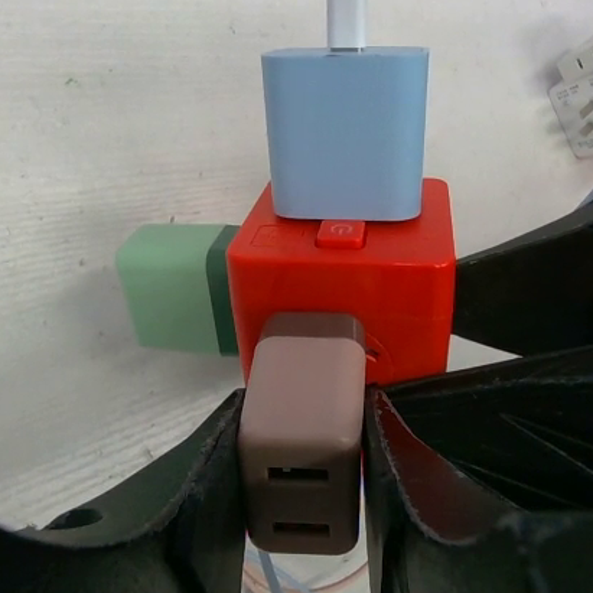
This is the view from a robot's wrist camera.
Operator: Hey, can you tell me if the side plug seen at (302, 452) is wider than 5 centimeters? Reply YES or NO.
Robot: NO
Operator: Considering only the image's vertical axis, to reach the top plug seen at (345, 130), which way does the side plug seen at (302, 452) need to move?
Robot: up
